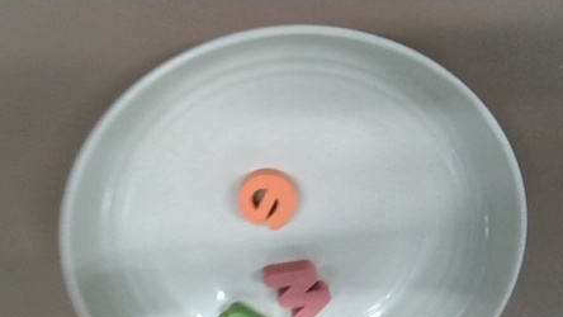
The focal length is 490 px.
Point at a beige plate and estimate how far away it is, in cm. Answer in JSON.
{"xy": [132, 127], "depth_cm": 19.3}
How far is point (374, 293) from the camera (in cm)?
24.4
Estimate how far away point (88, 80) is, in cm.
20.2
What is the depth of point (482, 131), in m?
0.194
